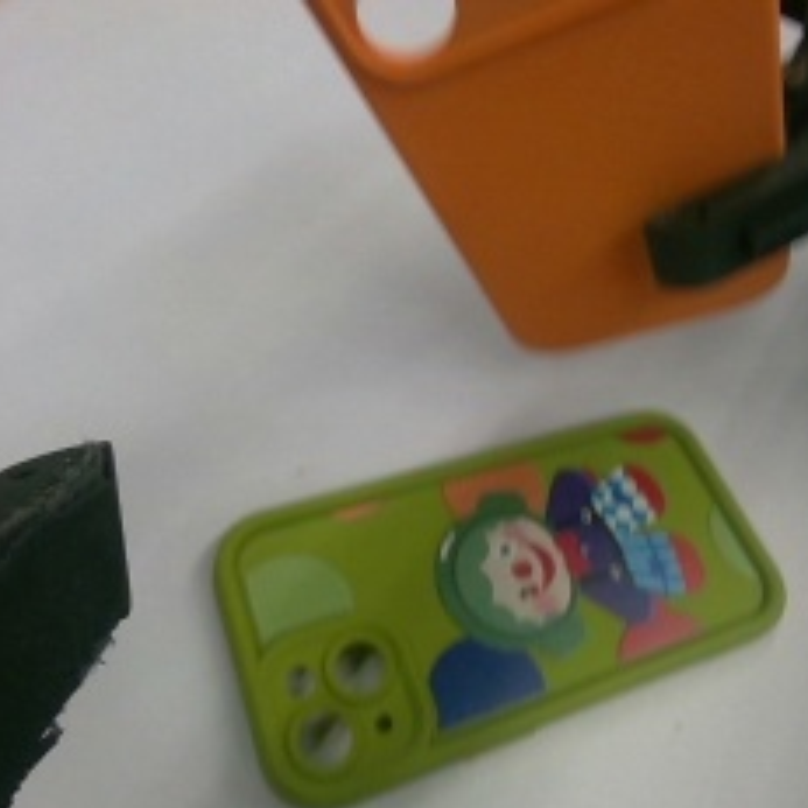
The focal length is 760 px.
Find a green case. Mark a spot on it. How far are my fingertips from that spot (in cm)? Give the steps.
Where the fingertips would meet: pixel (491, 470), depth: about 11.4 cm
Green case: pixel (466, 596), depth: about 20.0 cm
Ahead = object depth - fingertip depth = 20.0 - 11.4 = 8.6 cm
Right of the fingertips: about 0.1 cm
Down from the fingertips: about 3.9 cm
Straight-line distance = sqrt(ahead^2 + right^2 + down^2) = sqrt(8.6^2 + 0.1^2 + 3.9^2) = 9.4 cm
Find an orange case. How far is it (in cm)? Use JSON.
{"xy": [582, 110], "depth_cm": 14.5}
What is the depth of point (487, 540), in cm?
20.9
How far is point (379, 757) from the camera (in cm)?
17.4
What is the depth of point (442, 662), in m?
0.189
